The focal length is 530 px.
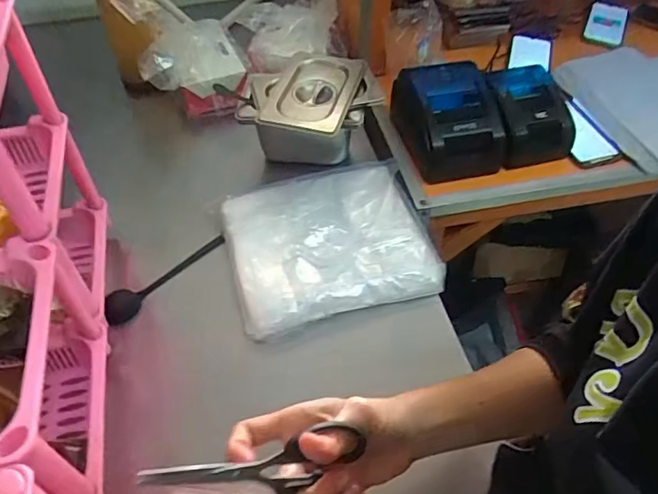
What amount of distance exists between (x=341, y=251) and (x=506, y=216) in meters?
0.315

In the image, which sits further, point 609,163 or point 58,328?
point 609,163

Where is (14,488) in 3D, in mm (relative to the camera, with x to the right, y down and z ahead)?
(-206, 158, 350)

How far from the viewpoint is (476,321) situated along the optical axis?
1.280 metres

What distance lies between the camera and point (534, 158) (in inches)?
33.31

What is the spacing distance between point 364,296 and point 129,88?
0.614 metres

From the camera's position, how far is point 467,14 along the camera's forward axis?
3.410ft

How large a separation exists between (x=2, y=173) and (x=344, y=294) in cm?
37.5

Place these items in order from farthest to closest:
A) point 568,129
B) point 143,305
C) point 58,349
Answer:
point 568,129 > point 143,305 > point 58,349

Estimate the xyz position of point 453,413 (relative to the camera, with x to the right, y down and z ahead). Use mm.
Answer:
(92, 123, 395)

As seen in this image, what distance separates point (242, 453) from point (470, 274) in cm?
93.2

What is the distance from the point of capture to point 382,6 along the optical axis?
0.993 m

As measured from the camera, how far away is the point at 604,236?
4.166ft

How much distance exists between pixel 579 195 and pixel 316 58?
0.465 meters

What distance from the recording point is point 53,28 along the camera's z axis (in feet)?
3.627

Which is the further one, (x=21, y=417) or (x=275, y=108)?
(x=275, y=108)

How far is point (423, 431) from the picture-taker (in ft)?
1.255

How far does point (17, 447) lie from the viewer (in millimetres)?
364

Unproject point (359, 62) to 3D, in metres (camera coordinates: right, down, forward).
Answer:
(0.046, -0.272, 0.790)

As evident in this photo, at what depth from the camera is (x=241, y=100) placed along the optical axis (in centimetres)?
75.6

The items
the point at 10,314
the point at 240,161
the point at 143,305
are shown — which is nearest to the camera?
the point at 10,314

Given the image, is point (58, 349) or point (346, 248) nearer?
point (58, 349)

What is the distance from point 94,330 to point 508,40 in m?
0.967
